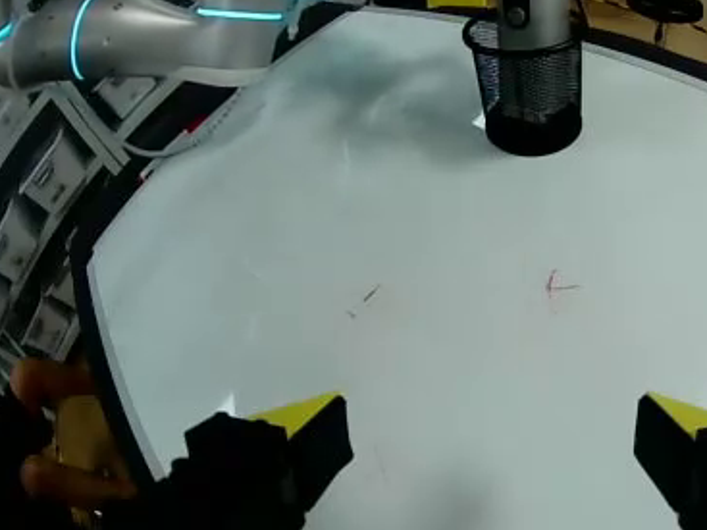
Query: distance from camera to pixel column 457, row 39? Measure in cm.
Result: 41.8
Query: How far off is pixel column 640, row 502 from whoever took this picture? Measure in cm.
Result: 14.2
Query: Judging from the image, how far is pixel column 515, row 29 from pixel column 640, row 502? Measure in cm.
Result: 29.1
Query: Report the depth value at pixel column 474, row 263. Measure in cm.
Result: 25.6
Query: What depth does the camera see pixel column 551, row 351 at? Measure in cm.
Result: 20.5
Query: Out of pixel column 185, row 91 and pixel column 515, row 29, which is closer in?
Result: pixel column 515, row 29
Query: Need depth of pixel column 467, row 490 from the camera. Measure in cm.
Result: 18.8
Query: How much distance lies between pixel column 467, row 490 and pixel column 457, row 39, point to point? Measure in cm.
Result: 45.6
